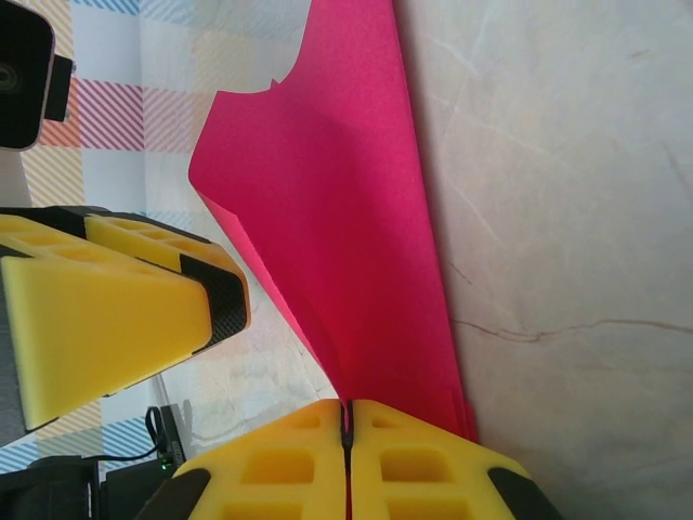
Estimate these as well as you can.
Query: Which one is more distant from the lens: point <367, 429> or point <300, 167>?
Result: That would be point <300, 167>.
Query: If I drew a straight line from point <367, 429> to point <554, 56>, how long would it be?
Result: Close to 6.6 cm.
Query: How far back from the lens is point <513, 449>?
Result: Approximately 7.1 cm.
Query: Compare point <302, 405> with point <72, 495>: which one is closer to the camera?
Result: Looks like point <302, 405>.
